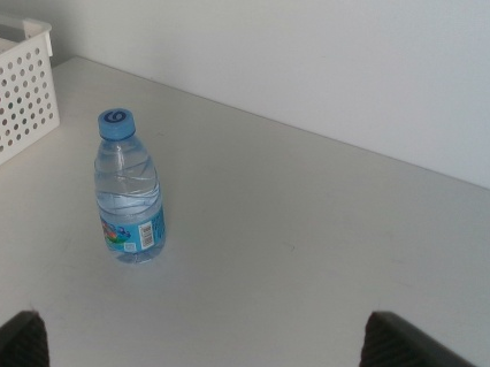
Query: Grasp planning: width of the bottle at (125, 174) in centimetres? Number only.
Result: 5.8
